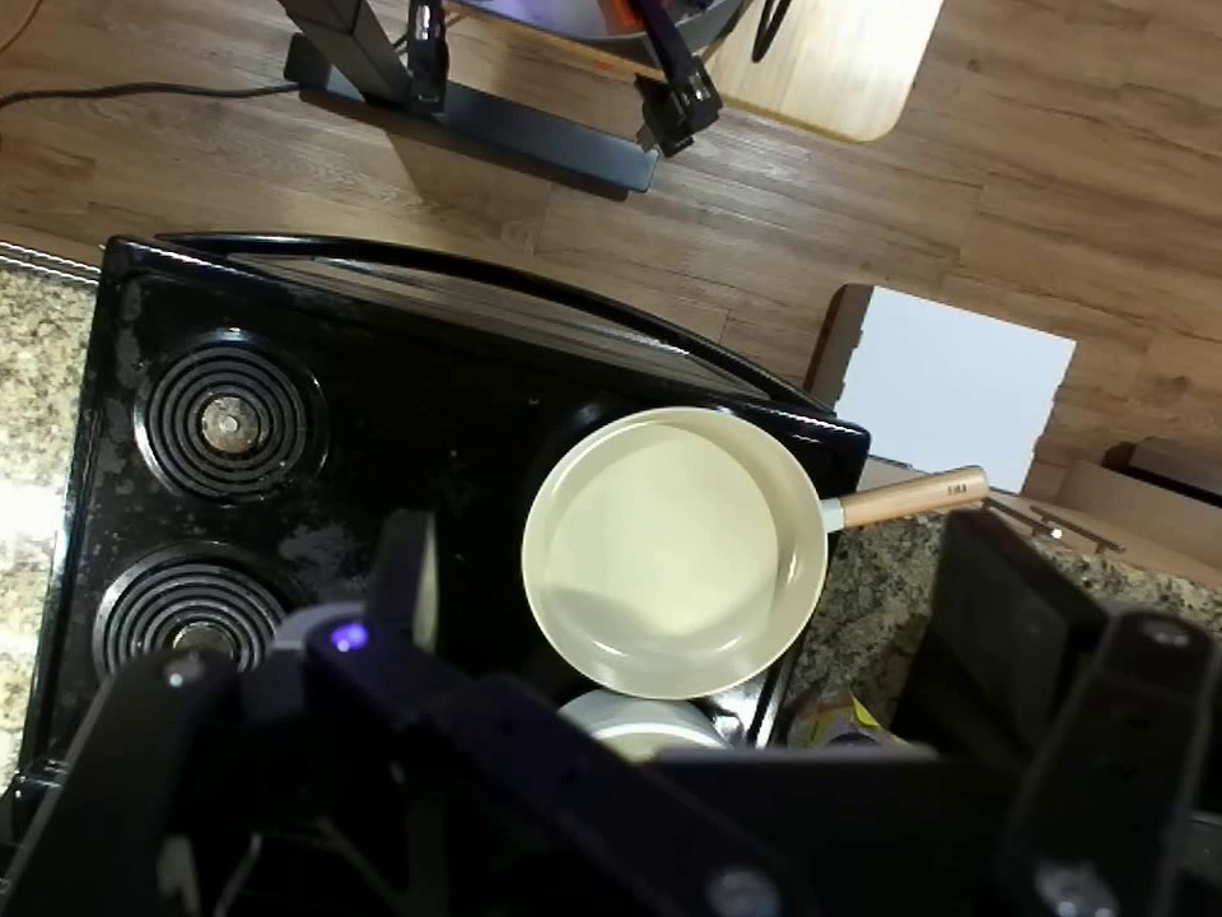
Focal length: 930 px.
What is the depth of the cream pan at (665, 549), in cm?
82.9
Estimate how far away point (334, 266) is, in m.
0.83
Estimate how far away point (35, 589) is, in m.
0.88
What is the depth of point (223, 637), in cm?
82.6
